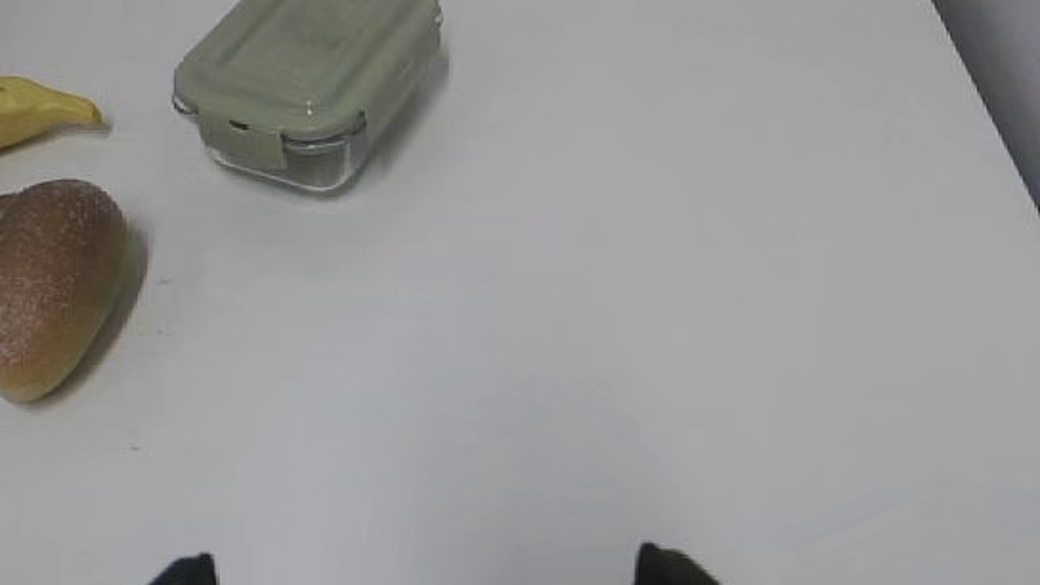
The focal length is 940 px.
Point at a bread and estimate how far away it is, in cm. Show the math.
Location: (37, 283)
Endpoints: (42, 184), (42, 398)
Span in pixels = 398 - 184 = 214 px
Actual span ≈ 9.5 cm
Depth = focal length · actual span / span in pixels = 940 · 9.5 / 214 = 41.7 cm
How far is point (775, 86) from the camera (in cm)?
53.0
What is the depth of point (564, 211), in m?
0.477
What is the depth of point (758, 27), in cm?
56.4
